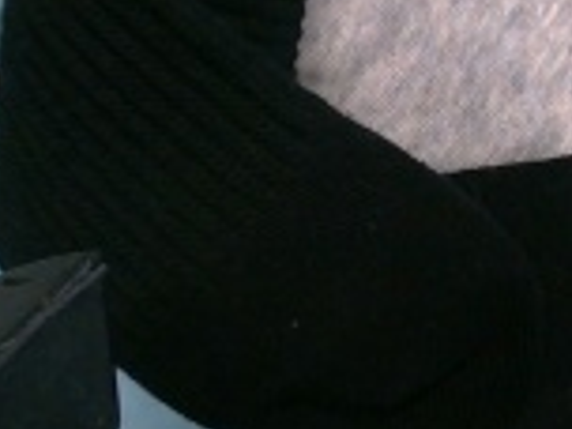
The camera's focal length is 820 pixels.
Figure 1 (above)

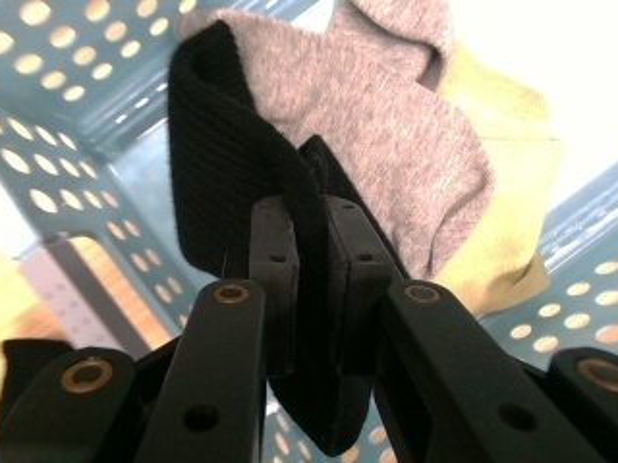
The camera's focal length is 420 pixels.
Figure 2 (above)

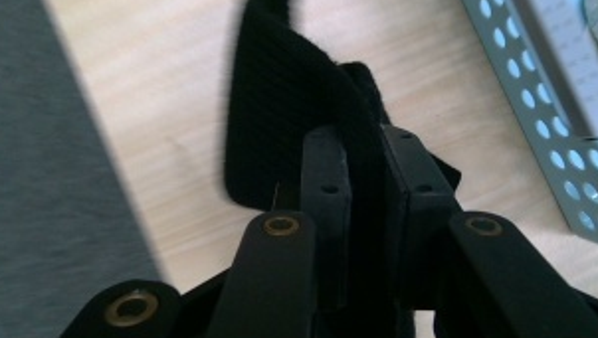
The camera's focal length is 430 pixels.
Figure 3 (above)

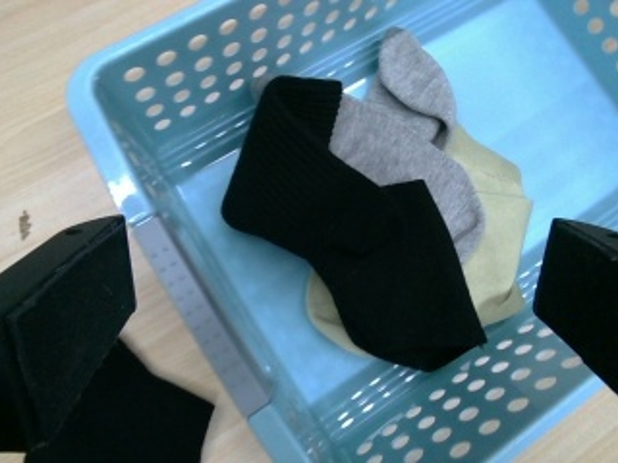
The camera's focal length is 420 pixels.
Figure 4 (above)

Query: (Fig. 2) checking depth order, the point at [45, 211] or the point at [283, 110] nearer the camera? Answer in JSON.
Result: {"answer": "point at [45, 211]"}
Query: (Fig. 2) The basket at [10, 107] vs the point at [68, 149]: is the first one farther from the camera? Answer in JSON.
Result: {"answer": false}
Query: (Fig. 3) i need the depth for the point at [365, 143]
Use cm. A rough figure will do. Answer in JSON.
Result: {"answer_cm": 10}
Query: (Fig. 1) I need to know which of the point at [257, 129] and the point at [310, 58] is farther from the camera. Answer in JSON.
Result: {"answer": "point at [310, 58]"}
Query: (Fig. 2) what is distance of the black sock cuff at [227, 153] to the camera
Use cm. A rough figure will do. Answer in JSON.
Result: {"answer_cm": 13}
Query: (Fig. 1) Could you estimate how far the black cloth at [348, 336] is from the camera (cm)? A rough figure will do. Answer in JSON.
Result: {"answer_cm": 11}
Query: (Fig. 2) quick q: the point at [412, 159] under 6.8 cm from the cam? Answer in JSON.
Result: {"answer": false}
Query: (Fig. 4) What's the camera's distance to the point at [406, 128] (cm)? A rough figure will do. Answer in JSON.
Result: {"answer_cm": 22}
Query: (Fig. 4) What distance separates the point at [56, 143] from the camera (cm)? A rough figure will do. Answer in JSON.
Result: {"answer_cm": 23}
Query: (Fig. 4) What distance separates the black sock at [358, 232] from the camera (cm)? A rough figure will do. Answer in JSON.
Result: {"answer_cm": 19}
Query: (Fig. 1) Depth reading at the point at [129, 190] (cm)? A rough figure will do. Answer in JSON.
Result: {"answer_cm": 11}
